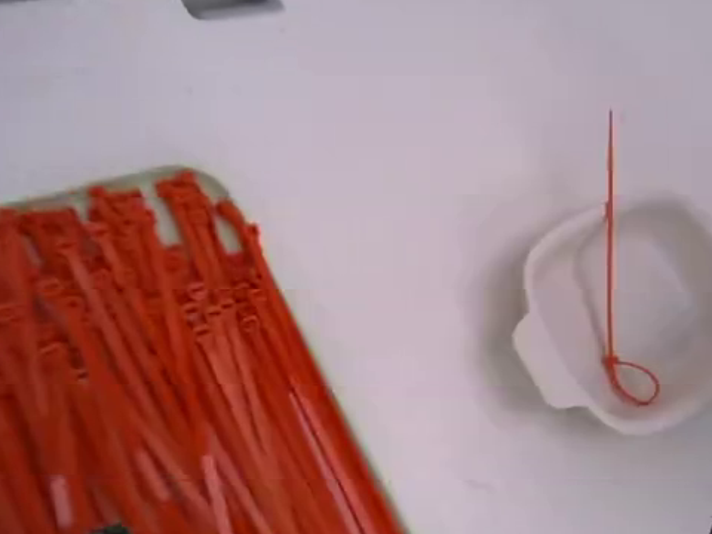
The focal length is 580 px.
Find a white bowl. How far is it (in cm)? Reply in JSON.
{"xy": [689, 310], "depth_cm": 44.7}
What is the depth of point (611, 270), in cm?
42.7
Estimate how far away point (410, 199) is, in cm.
39.3
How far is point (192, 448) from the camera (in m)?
0.281
